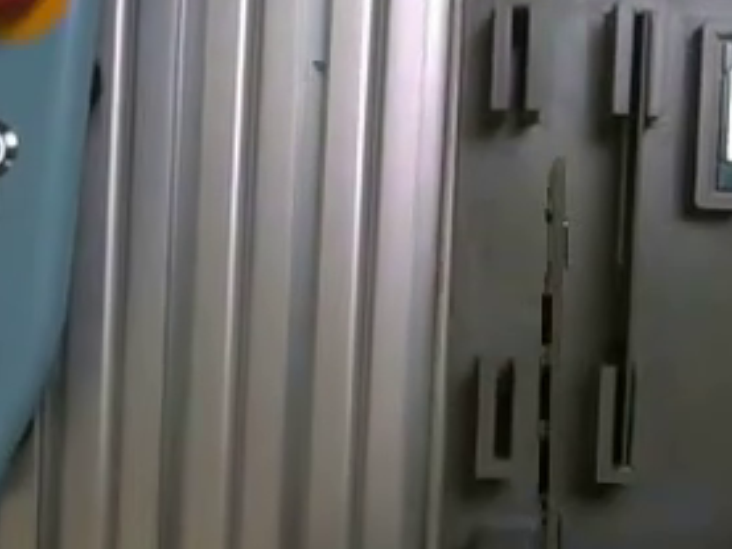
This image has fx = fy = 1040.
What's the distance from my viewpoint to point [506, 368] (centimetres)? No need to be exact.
32
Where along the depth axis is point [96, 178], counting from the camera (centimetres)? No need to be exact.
35
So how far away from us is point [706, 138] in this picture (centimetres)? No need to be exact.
31
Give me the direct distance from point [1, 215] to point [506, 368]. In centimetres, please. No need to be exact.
16
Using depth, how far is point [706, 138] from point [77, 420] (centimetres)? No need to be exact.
22
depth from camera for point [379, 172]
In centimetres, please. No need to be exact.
34
